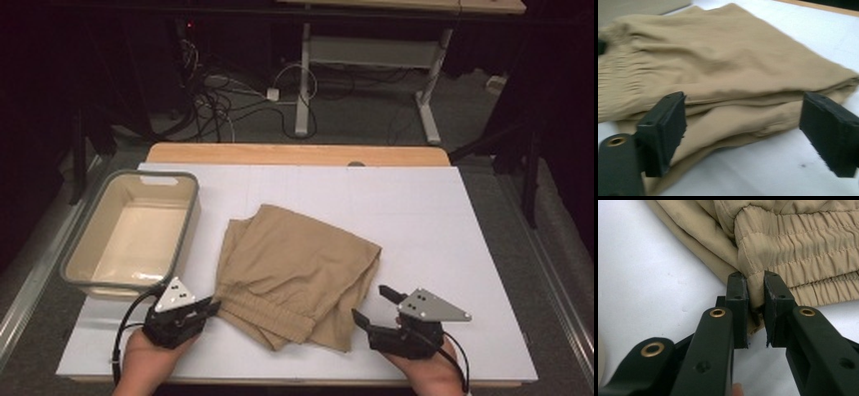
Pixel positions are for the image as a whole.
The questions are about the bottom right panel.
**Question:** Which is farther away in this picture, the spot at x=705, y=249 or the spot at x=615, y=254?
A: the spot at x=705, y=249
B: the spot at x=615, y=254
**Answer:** B

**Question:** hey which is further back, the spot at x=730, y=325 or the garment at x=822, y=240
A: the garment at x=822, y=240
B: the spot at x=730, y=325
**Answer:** A

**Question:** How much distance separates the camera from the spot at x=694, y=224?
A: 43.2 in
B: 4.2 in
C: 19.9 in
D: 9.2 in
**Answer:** B

